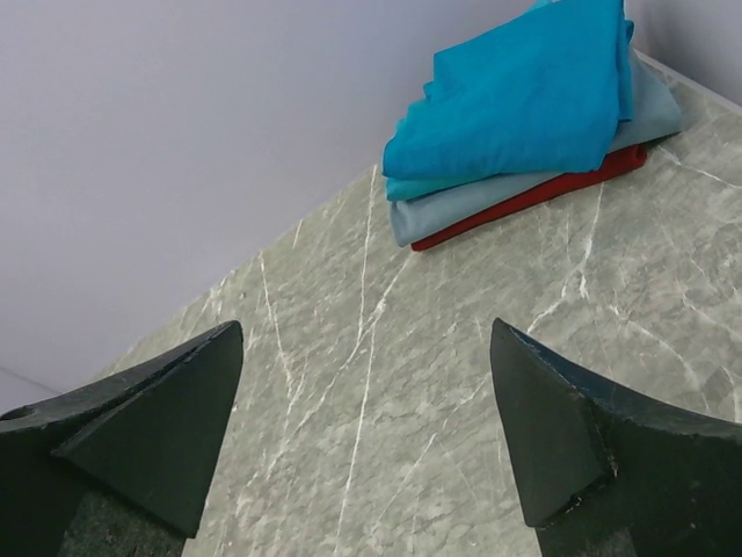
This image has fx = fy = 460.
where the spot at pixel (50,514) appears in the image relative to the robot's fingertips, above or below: Below
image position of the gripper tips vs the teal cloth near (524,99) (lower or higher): Lower
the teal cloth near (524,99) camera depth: 39.3 cm
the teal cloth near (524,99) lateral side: Right
